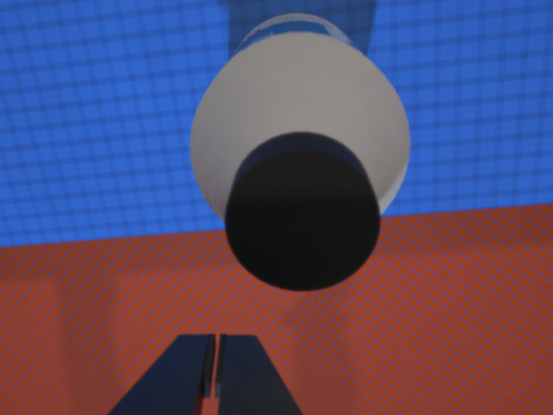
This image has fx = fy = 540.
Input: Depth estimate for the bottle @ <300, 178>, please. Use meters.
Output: roughly 0.102 m
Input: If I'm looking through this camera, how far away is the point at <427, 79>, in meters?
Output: roughly 0.246 m
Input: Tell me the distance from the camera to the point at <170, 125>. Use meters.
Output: roughly 0.256 m
